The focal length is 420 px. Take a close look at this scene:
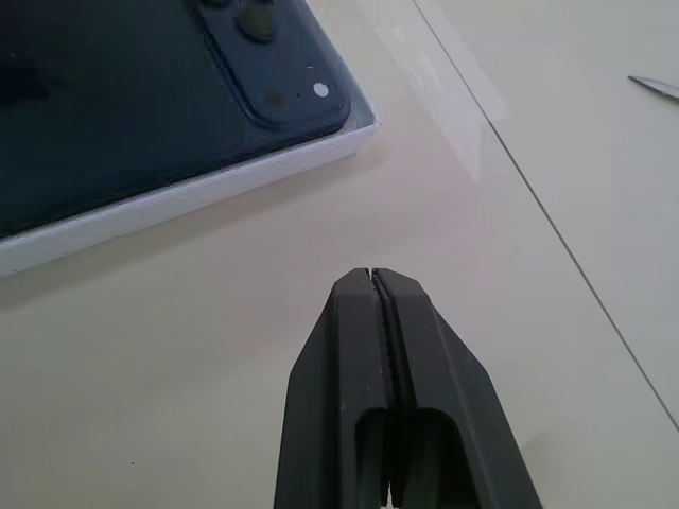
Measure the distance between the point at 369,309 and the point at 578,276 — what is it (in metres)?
0.195

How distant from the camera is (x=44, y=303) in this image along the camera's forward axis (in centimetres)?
12.5

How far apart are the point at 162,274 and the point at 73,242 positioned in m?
0.028

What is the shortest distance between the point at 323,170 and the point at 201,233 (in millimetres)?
60

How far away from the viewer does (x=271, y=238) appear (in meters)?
0.160

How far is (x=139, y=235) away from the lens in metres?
0.142

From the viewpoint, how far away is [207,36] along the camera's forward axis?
153 mm

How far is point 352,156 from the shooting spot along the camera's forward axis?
190 millimetres

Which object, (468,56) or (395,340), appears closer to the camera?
(395,340)

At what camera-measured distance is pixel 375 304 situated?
3.04 inches

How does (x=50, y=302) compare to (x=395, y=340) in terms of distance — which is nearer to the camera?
(x=395, y=340)

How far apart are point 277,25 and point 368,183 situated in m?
0.074

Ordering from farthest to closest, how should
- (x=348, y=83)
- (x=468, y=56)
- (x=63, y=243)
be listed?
1. (x=468, y=56)
2. (x=348, y=83)
3. (x=63, y=243)

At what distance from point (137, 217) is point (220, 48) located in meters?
0.069

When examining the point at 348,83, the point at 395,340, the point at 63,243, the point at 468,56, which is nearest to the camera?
the point at 395,340

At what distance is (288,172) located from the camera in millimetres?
169

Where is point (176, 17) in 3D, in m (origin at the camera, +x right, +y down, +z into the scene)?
(-0.057, -0.086, 0.150)

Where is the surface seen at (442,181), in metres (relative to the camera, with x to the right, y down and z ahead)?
(0.054, -0.036, 0.208)

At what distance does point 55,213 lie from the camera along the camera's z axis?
11.6cm

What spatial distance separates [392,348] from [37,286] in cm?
11.5

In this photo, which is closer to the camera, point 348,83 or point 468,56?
point 348,83

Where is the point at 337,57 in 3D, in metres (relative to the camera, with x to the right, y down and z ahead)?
(0.002, -0.083, 0.176)

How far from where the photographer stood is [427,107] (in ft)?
0.734
